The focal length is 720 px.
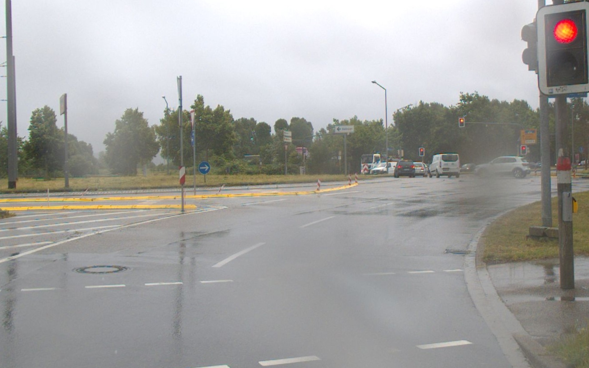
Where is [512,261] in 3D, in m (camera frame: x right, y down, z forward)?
(3.23, 1.09, 10.73)

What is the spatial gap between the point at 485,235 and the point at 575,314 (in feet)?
20.3

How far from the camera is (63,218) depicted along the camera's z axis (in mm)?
18557

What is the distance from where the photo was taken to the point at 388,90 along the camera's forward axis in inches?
1771

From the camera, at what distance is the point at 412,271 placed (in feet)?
33.0

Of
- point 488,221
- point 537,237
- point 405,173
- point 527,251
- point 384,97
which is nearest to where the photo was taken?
point 527,251

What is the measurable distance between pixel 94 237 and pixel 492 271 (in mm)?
8045

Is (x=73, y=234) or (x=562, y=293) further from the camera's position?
(x=73, y=234)

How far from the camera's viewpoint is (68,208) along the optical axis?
21628mm

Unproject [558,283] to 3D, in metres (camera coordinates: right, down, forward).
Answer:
(3.20, 1.15, 8.76)

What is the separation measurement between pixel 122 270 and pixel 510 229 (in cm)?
771

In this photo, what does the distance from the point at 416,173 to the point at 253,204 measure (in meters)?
53.6

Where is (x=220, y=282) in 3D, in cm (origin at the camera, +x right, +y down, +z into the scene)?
(-93, 118, 917)

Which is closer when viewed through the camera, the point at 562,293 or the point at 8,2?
the point at 562,293

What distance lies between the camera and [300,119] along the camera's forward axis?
149 feet

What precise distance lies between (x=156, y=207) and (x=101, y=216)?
3144 millimetres

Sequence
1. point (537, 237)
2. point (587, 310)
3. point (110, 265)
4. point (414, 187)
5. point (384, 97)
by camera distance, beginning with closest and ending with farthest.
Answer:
point (587, 310) < point (110, 265) < point (537, 237) < point (414, 187) < point (384, 97)

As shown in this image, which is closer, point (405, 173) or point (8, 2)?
point (8, 2)

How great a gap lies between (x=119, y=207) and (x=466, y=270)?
13887 millimetres

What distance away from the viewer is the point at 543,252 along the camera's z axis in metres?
11.0

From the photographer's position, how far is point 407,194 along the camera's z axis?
28525 mm

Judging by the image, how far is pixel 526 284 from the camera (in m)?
8.78

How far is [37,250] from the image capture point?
12.0 metres
